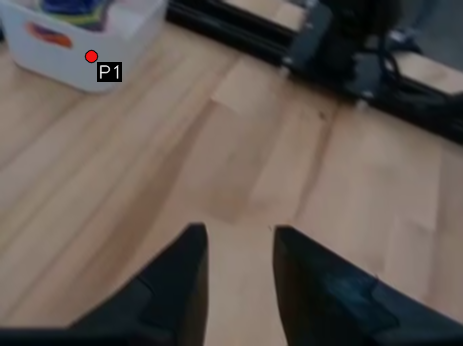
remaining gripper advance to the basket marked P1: 360 mm
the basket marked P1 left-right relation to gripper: left
